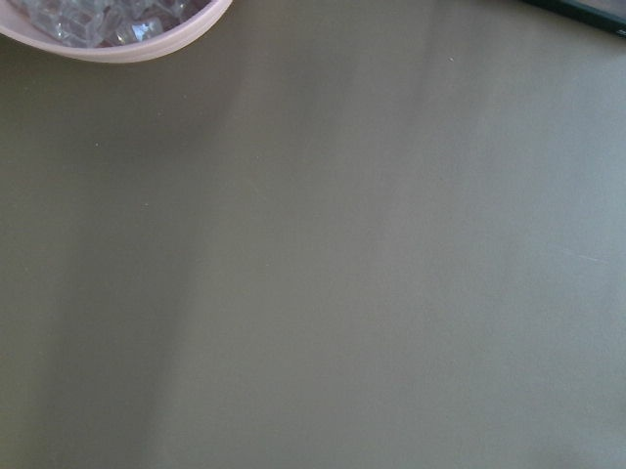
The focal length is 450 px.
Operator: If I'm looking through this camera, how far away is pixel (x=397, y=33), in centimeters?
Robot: ~36.1cm
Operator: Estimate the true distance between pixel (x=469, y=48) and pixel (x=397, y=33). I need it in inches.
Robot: ~2.4in
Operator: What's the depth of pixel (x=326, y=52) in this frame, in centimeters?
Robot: ~35.6cm
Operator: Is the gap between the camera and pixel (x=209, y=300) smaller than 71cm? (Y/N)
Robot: Y
